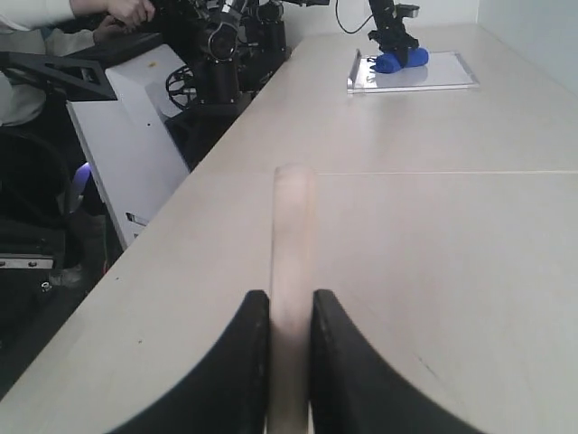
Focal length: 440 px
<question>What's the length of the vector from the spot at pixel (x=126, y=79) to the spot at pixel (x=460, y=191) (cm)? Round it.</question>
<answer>Somewhere around 96 cm.</answer>
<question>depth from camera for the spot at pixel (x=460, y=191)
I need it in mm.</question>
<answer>That's 614 mm.</answer>
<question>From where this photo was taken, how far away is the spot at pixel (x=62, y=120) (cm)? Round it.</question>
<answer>It's 160 cm away.</answer>
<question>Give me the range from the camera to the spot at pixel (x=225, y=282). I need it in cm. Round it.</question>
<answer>48 cm, roughly.</answer>
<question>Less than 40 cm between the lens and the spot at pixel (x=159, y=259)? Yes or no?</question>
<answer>No.</answer>
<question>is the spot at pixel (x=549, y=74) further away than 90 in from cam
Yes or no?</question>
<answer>No.</answer>
